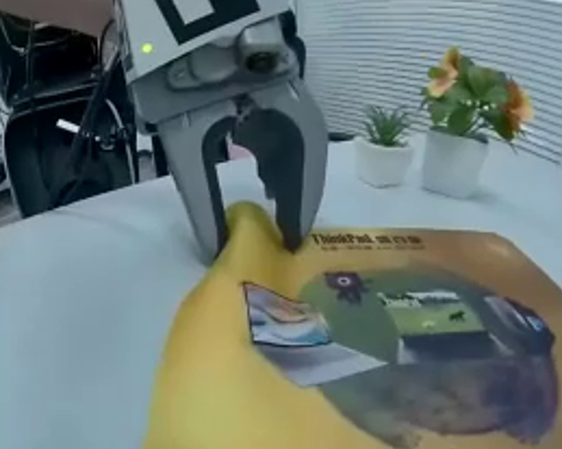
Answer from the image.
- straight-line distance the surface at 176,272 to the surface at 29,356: 4.3 inches
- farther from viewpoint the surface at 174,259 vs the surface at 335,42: the surface at 335,42
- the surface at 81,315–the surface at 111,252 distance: 3.0 inches
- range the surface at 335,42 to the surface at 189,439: 56.0 inches
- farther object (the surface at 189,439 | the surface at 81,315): the surface at 81,315
